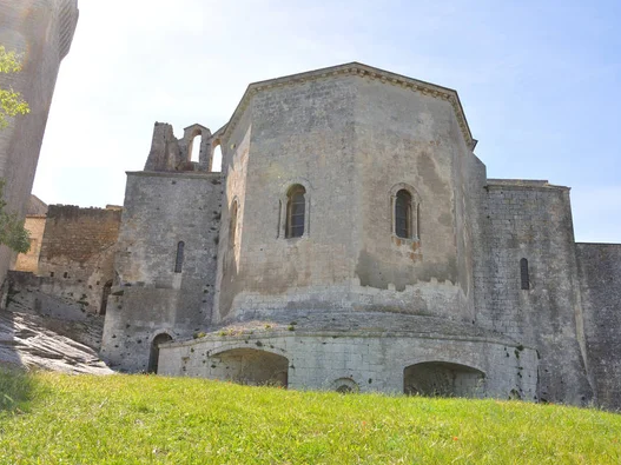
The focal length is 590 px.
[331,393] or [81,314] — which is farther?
[81,314]

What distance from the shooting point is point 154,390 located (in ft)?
31.5

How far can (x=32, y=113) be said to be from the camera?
1872 centimetres

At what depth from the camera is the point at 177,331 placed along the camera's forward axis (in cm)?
1984

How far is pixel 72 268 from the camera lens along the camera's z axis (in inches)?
971

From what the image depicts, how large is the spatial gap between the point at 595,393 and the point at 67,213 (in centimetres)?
2208

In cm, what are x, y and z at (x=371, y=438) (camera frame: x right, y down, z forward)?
(69, 232, 666)

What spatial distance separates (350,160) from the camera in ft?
56.0

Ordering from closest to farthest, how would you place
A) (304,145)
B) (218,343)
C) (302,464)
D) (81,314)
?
(302,464) < (218,343) < (304,145) < (81,314)

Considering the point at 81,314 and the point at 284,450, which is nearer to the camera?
the point at 284,450

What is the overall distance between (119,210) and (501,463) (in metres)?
23.6

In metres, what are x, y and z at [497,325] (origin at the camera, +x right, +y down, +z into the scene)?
(6.08, 3.02, 19.22)

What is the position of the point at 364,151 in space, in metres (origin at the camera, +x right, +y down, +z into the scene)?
(1.58, -2.37, 17.26)

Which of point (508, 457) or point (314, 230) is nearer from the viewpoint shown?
point (508, 457)

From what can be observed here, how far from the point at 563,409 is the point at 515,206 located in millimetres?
11499

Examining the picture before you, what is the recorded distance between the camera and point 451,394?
14813 mm

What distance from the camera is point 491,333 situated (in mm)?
16388

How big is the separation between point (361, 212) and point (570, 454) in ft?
35.5

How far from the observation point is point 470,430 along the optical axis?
7317 mm

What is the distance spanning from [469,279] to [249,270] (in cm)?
703

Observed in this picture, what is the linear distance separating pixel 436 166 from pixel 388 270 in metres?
3.93

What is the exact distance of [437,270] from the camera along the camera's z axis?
55.9ft

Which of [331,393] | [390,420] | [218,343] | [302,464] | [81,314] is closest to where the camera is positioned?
[302,464]
